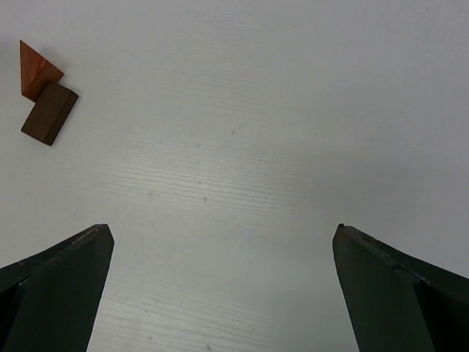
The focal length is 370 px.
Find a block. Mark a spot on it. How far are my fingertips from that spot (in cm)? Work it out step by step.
Where the fingertips would meet: pixel (219, 233), depth: about 14.9 cm
Block: pixel (54, 106), depth: about 36.7 cm
Forward = object depth - fingertip depth = 36.7 - 14.9 = 21.8 cm
Right of the fingertips: about -16.4 cm
Down from the fingertips: about -9.5 cm
Distance = sqrt(forward^2 + right^2 + down^2) = sqrt(21.8^2 + (-16.4)^2 + (-9.5)^2) = 28.9 cm
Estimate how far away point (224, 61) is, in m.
0.365
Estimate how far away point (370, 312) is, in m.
0.111
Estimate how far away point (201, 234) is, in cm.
34.1
